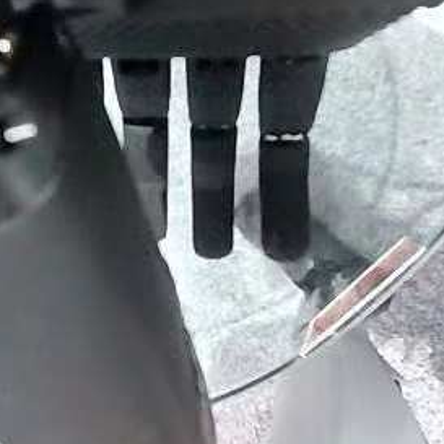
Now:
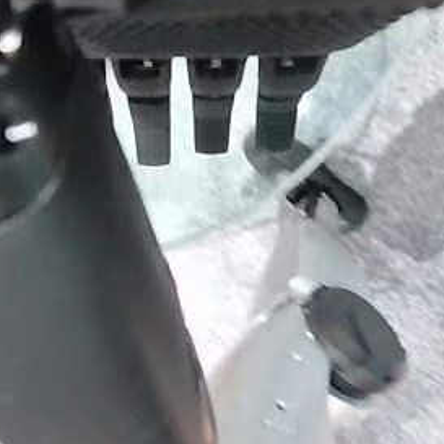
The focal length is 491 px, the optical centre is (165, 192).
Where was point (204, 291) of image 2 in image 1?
hidden
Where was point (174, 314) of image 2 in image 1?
on the gripper
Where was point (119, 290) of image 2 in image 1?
on the gripper
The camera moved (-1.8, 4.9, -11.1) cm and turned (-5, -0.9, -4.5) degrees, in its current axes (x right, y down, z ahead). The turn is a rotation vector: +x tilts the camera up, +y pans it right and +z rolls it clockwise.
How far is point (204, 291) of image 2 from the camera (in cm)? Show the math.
Match in image 1: hidden, so can't triangulate
Depth: about 78.0 cm
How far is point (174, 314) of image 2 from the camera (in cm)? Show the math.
Match in image 1: it moves with the camera, so can't triangulate
Depth: about 7.6 cm
